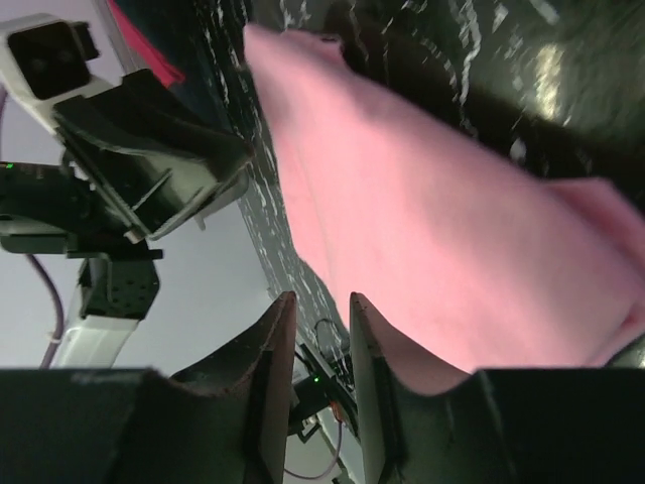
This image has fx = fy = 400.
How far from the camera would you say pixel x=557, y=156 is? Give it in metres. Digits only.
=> 0.120
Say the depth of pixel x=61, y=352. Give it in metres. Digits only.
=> 0.385
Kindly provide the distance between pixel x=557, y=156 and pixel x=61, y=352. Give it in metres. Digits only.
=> 0.445
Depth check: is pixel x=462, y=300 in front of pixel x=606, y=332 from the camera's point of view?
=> no
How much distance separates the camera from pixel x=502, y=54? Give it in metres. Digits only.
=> 0.123
